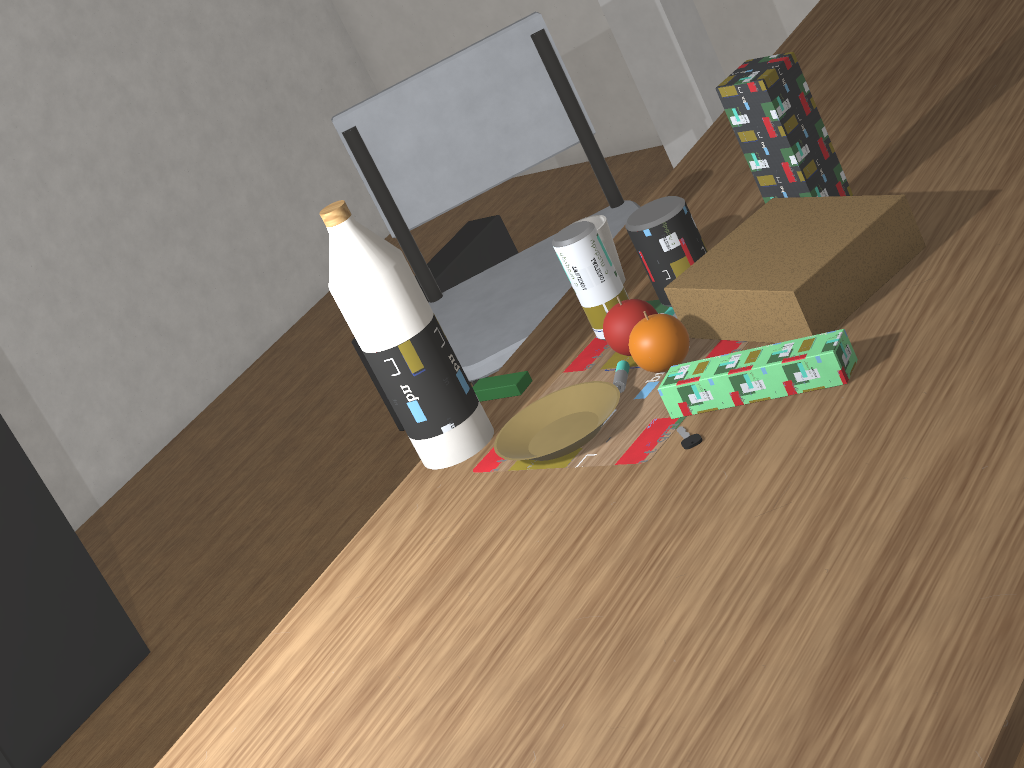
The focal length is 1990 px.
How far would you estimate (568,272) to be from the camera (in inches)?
89.02

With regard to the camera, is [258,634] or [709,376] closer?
[709,376]

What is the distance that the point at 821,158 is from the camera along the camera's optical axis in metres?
2.250

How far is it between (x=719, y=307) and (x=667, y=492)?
0.292m

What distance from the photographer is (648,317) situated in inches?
84.22

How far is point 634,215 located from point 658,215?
0.043 meters

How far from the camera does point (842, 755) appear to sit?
1.442m

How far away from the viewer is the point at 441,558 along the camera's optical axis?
2.001 m

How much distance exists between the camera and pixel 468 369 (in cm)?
332.5

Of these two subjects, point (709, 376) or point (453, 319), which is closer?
point (709, 376)

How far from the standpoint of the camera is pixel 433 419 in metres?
2.160

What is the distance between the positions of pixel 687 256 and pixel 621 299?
9.0cm

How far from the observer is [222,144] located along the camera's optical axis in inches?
208.91

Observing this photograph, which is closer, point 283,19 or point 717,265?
point 717,265

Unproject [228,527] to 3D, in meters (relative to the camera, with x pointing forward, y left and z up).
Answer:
(4.413, 0.630, -0.319)

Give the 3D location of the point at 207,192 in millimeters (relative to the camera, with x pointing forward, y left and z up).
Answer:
(5248, 805, 506)

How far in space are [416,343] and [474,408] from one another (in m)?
0.108
